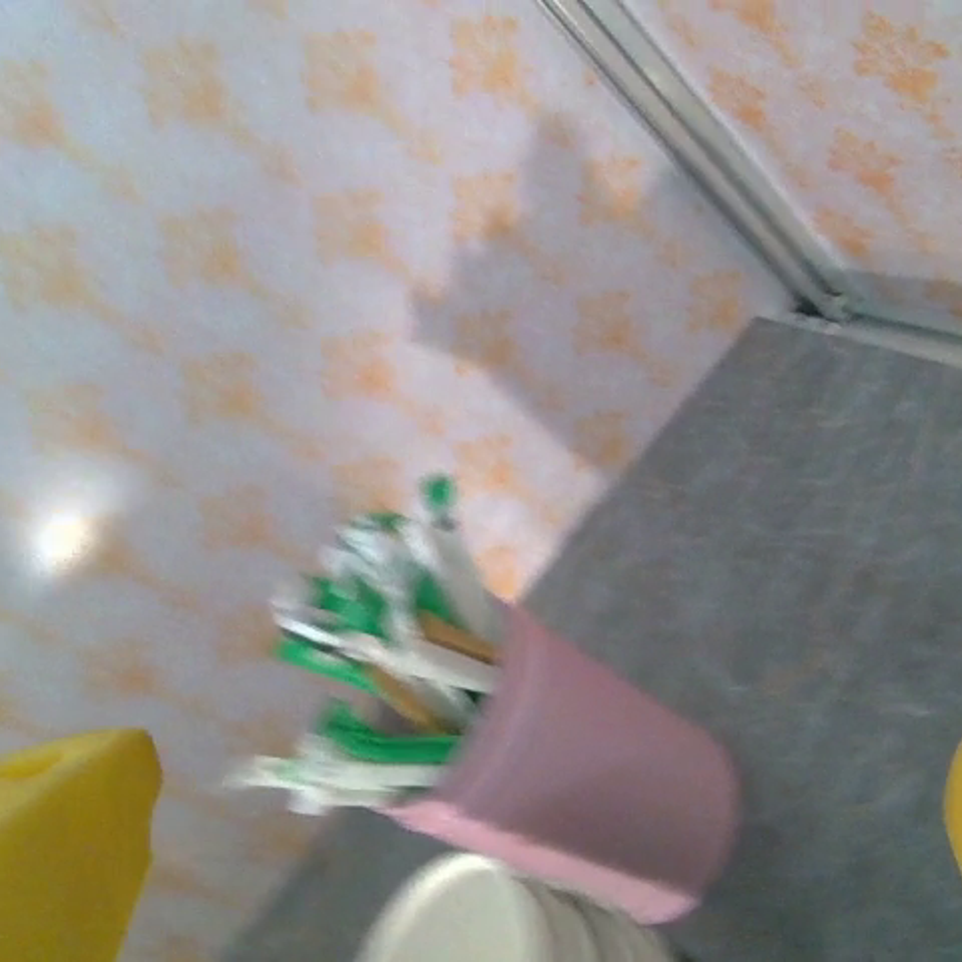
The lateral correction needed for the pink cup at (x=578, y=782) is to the right.
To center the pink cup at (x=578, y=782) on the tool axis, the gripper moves 1.0cm right and 18.9cm down.
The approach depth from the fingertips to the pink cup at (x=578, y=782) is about 17.2cm.
